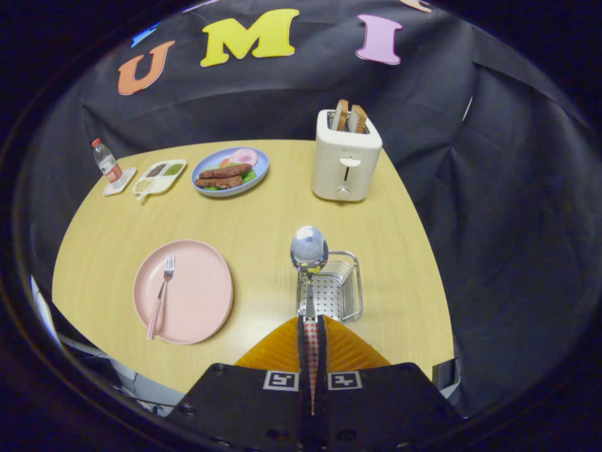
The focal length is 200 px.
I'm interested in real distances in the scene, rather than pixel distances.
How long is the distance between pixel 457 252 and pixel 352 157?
78.8 cm

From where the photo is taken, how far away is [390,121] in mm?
634

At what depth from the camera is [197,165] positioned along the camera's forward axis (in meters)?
0.484

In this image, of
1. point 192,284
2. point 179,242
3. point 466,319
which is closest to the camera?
point 192,284

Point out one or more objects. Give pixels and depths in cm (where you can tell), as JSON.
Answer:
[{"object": "white toaster", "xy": [345, 158], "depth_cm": 34.5}, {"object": "pink plate", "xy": [183, 291], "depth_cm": 29.1}, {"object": "wooden table", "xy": [262, 220], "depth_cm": 41.3}, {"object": "white divided tray", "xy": [160, 176], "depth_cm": 47.9}, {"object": "small water bottle", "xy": [107, 162]}, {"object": "spoon", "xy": [309, 252]}]

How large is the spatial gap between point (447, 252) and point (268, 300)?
91.2cm

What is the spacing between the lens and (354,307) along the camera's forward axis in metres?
0.263

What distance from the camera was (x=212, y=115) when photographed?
60.8 cm

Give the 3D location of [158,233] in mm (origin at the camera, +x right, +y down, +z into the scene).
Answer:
(-321, 17, 371)

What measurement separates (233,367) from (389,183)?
21.70 inches

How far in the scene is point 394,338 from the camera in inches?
9.88

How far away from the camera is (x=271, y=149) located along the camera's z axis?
598 mm

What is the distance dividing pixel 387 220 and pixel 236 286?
0.343 metres

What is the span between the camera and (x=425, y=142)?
2.215 feet

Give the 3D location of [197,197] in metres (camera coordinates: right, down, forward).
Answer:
(-0.257, -0.082, 0.452)

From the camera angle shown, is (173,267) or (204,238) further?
(204,238)

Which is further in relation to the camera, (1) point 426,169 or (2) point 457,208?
(1) point 426,169

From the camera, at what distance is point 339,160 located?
35.0 centimetres
